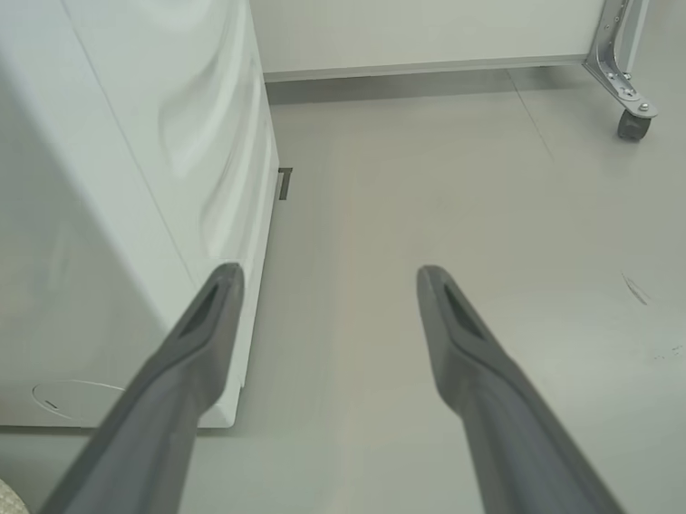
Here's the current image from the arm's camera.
Report the depth value at point (13, 313).
Roughly 27.7 centimeters
Say the depth of the caster wheel seen at (630, 123).
Roughly 76.5 centimeters
please estimate depth for point (603, 382)
Roughly 48.7 centimeters
how far apart point (13, 313) and the caster wheel seen at (630, 123)
Roughly 88.1 centimeters
